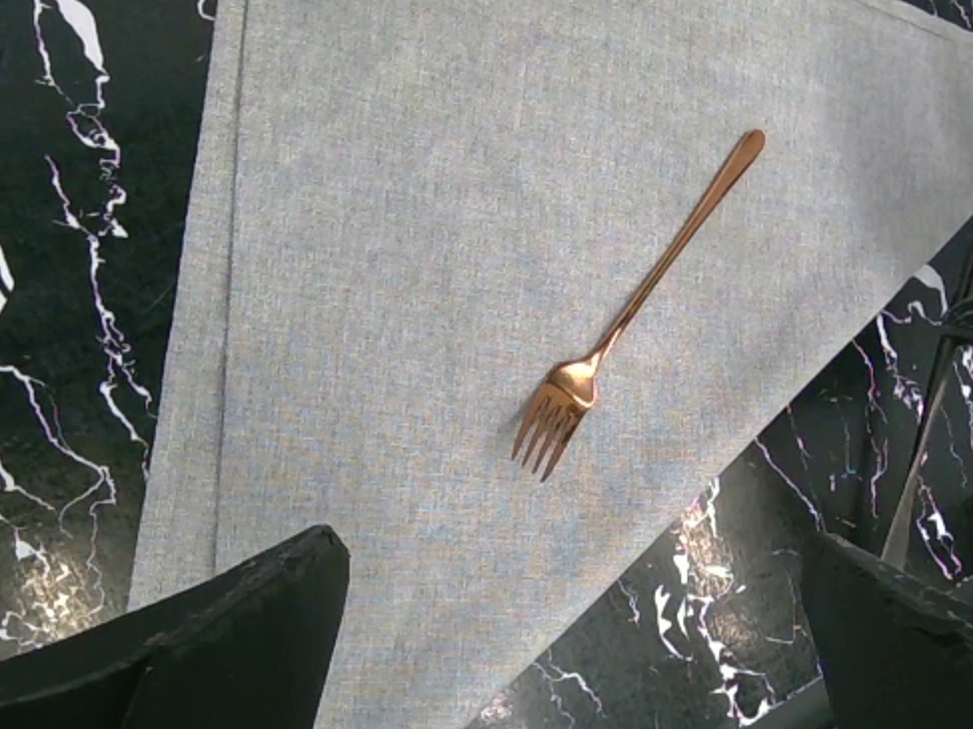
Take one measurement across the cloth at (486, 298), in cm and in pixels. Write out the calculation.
Actual size ≈ 26.8 cm
Edge pixels: (216, 33), (690, 499)
Size in pixels = √((690 − 216)² + (499 − 33)²) = 665 px
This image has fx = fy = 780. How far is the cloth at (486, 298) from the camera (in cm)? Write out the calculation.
Depth = focal length × actual size ÷ size in pixels = 780 × 26.8 ÷ 665 = 31.4 cm
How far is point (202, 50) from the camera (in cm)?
28.4
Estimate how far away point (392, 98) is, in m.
0.312
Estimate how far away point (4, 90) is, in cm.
25.8
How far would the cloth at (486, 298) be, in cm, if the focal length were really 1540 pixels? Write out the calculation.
Depth = focal length × actual size ÷ size in pixels = 1540 × 26.8 ÷ 665 = 62.1 cm
